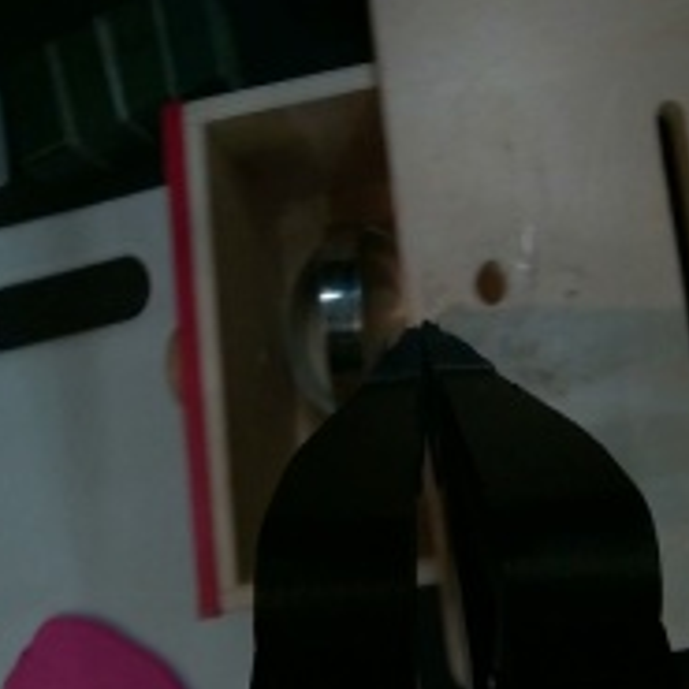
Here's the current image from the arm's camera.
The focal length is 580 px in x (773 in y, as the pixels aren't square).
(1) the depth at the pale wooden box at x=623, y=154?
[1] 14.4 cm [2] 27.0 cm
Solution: 1
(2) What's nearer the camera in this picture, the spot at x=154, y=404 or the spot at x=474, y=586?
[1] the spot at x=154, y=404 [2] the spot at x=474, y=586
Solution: 2
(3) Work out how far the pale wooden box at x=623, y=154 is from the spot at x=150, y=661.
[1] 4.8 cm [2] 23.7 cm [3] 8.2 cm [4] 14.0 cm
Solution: 2
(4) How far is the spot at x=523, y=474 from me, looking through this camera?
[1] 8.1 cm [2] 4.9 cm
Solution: 1
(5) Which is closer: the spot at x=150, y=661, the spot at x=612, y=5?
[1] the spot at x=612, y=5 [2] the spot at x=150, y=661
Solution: 1
